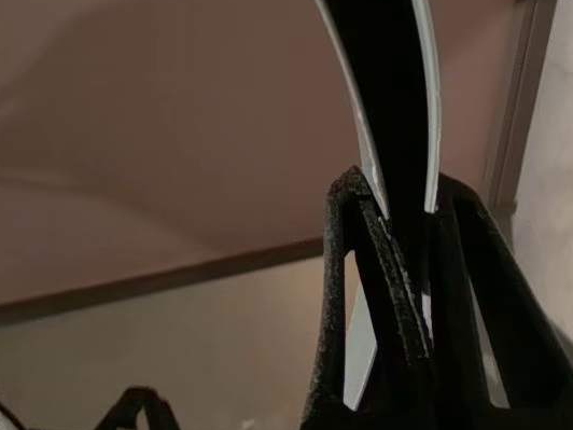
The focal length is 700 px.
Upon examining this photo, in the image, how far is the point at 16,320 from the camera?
0.656 metres

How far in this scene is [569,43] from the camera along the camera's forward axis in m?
0.634

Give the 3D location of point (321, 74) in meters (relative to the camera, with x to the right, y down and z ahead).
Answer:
(0.034, -0.130, 0.644)

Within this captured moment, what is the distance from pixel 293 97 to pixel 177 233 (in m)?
0.170

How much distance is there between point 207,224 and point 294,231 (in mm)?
97

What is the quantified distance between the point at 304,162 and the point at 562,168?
259mm

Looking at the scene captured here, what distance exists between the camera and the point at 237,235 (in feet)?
2.321

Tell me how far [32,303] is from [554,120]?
52.6 cm

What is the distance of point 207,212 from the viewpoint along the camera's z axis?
679 millimetres

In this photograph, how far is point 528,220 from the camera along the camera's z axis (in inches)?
28.96

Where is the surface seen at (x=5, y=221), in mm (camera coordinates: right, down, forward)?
(-231, 5, 606)

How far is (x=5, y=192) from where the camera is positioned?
592 mm

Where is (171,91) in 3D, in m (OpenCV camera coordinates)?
(-0.094, -0.104, 0.599)

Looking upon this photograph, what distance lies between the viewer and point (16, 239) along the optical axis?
24.37 inches

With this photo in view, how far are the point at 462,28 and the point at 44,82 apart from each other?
38.7 centimetres

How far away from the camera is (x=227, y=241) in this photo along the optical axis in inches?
27.86

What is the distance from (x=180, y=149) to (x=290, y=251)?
0.564 ft

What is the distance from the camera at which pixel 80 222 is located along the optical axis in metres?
0.633
